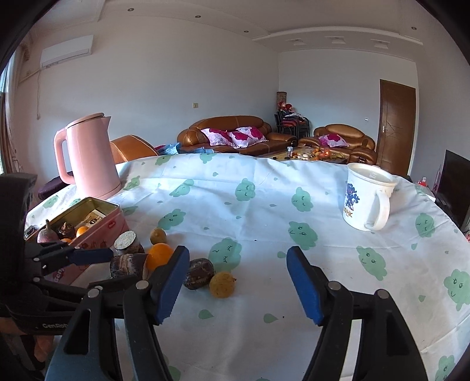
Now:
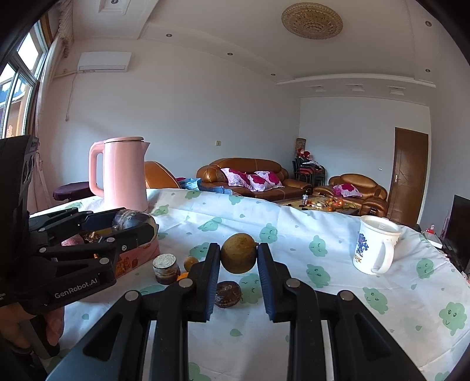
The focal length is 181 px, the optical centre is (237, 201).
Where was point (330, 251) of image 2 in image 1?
[315, 205]
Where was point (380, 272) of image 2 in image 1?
[375, 228]
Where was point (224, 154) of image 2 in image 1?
[203, 115]
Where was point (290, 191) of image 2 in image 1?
[274, 144]
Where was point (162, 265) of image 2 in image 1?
[122, 245]
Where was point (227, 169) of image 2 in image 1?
[207, 130]
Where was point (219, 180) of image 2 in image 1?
[200, 141]
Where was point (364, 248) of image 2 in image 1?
[355, 200]
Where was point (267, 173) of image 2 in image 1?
[249, 128]
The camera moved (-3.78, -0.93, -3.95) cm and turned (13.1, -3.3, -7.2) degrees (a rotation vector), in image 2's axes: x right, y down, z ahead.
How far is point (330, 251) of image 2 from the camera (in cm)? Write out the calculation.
Same point in image 1: (315, 205)
Lens distortion: too large to triangulate
Depth ≈ 35.6 cm
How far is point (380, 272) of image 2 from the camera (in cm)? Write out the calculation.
Same point in image 1: (375, 228)
Lens distortion: too large to triangulate
Depth ≈ 22.2 cm
